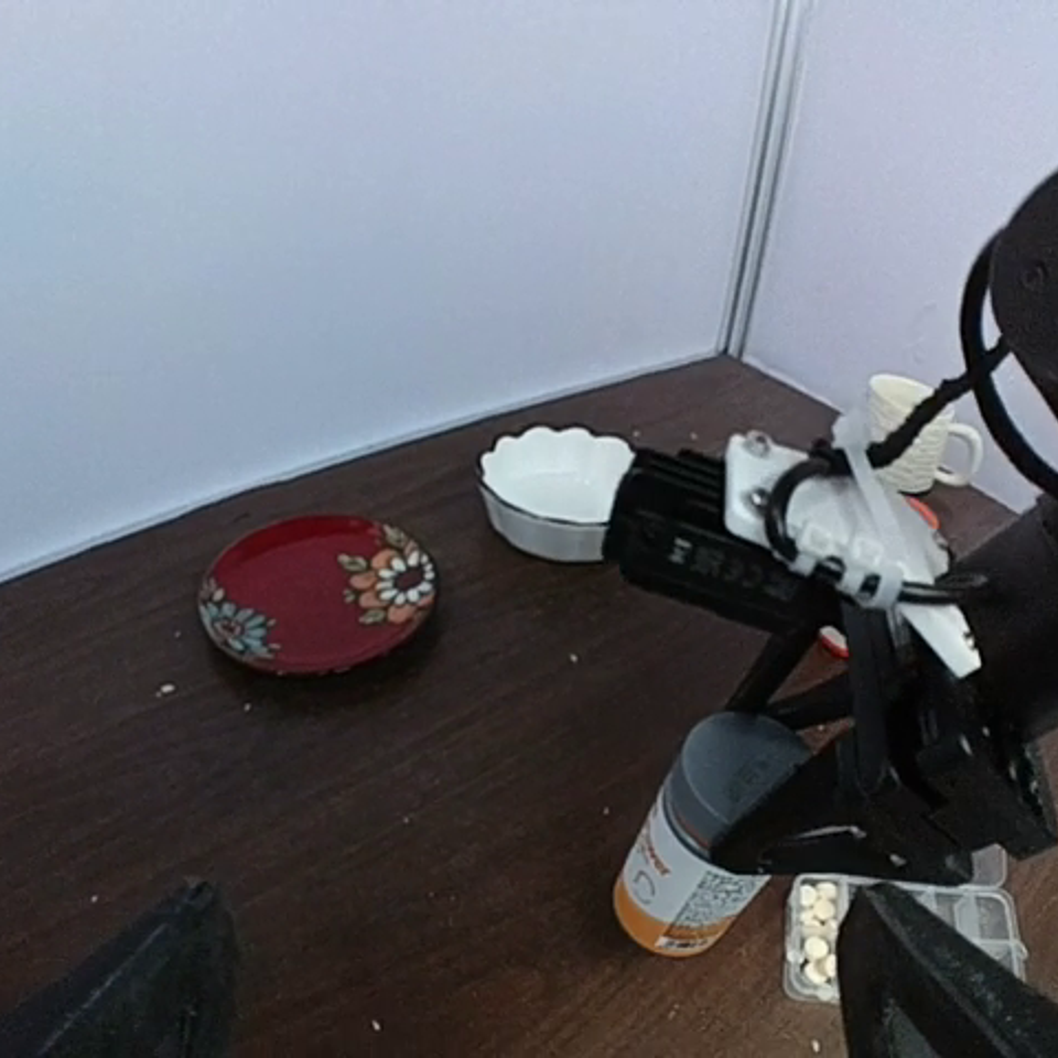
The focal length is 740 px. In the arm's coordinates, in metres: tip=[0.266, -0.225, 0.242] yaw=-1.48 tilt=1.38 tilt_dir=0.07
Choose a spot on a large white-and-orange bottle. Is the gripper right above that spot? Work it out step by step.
Large white-and-orange bottle: at (677, 902)
Spot straight below the gripper: below the image
Offset right in the image ≈ 0.063 m
Offset up in the image ≈ 0.084 m
Image right, in the arm's axes = (cos(yaw), sin(yaw)) = (cos(-1.48), sin(-1.48)) = (0.091, -0.996)
Image up, in the arm's axes = (-sin(yaw), cos(yaw)) = (0.996, 0.091)
Move = offset right * image right + offset up * image up = 0.063 * (0.091, -0.996) + 0.084 * (0.996, 0.091) = (0.089, -0.055) m
Goal = tip + move = (0.266, -0.225) + (0.089, -0.055) = (0.355, -0.280) m
Distance to move = sqrt(0.089^2 + (-0.055)^2) = 0.105 m
Lined up (within 0.02 m)? 0.105 >= 0.02, so no
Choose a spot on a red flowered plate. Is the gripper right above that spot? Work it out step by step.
Red flowered plate: at (325, 594)
Spot straight below the gripper: below the image
Offset right in the image ≈ -0.125 m
Offset up in the image ≈ 0.324 m
Image right, in the arm's axes = (cos(yaw), sin(yaw)) = (cos(-1.48), sin(-1.48)) = (0.091, -0.996)
Image up, in the arm's axes = (-sin(yaw), cos(yaw)) = (0.996, 0.091)
Move = offset right * image right + offset up * image up = -0.125 * (0.091, -0.996) + 0.324 * (0.996, 0.091) = (0.311, 0.154) m
Goal = tip + move = (0.266, -0.225) + (0.311, 0.154) = (0.577, -0.071) m
Distance to move = sqrt(0.311^2 + 0.154^2) = 0.347 m
Lined up (within 0.02 m)? 0.347 >= 0.02, so no
